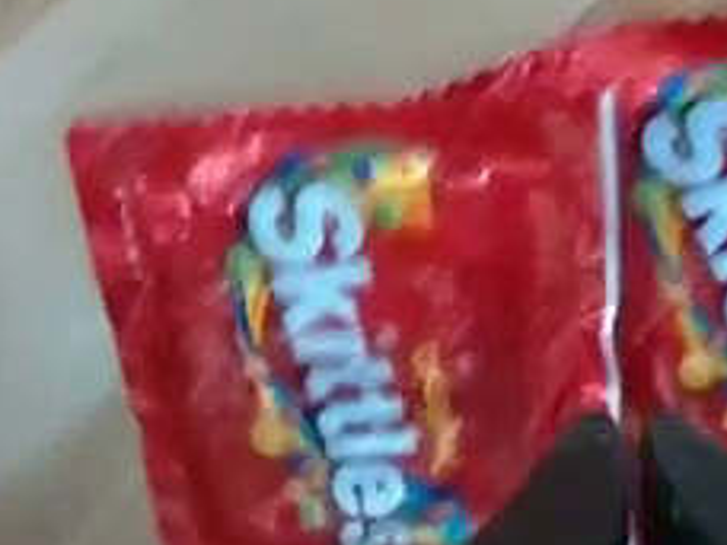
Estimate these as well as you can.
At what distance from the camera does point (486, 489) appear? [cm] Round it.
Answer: Its depth is about 14 centimeters.
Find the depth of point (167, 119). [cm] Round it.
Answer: The depth is 15 centimeters.
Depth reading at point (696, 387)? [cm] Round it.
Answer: About 13 centimeters.
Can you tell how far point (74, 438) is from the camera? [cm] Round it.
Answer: 17 centimeters from the camera.
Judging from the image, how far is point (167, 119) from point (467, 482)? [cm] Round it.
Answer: Close to 6 centimeters.
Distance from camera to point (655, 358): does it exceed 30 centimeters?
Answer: No
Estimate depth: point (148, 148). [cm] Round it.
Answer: Point (148, 148) sits about 15 centimeters away.
